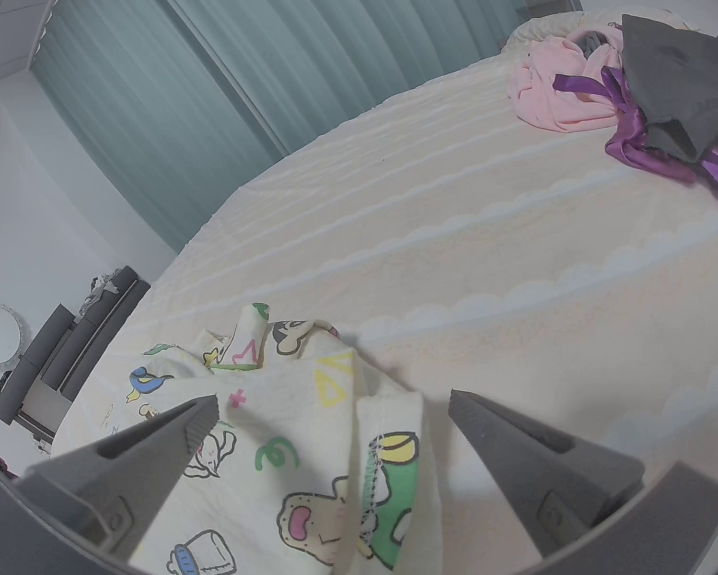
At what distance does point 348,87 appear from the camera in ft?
3.535

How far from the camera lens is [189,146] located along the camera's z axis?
50.28 inches

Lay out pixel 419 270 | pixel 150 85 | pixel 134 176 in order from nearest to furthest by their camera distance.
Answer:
pixel 419 270
pixel 150 85
pixel 134 176

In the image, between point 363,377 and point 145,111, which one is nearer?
point 363,377

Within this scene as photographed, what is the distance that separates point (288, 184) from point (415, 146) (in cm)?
35.0

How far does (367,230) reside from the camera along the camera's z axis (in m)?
0.234

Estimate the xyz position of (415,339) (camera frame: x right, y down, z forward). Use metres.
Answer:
(0.031, 0.028, 0.134)

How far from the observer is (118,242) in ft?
4.983

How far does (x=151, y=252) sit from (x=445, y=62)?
8.689ft

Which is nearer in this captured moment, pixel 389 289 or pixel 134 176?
pixel 389 289

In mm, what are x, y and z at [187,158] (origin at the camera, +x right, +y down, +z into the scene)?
(-1169, -895, 1334)

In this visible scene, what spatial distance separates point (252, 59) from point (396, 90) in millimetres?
800

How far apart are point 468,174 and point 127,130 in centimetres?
227.0

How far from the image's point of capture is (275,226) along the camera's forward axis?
39.0 cm

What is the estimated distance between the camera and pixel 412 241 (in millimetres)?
191

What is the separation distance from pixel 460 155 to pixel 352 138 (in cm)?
44.8

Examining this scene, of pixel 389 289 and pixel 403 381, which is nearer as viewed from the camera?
pixel 403 381

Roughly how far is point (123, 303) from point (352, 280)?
2307 mm

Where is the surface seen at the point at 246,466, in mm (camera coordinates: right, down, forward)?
(-46, 79, 88)

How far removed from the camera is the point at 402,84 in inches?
41.54

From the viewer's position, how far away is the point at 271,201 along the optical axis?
1.753ft

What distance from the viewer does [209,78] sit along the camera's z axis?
0.986m

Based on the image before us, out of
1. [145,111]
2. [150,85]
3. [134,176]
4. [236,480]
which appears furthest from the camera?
[134,176]
